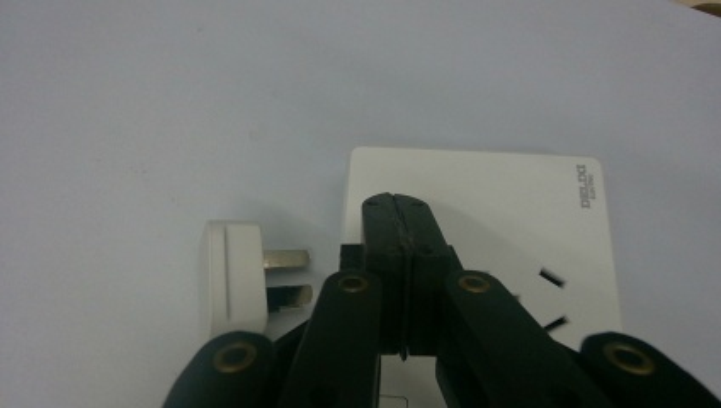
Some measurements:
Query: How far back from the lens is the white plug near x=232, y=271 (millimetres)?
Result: 105 millimetres
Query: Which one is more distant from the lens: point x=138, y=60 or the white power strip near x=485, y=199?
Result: Point x=138, y=60
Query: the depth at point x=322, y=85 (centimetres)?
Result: 16.0 centimetres
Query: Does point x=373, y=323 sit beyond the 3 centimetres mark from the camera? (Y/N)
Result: Y
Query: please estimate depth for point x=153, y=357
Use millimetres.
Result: 131 millimetres
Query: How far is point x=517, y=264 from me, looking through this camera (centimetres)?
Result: 11.2 centimetres
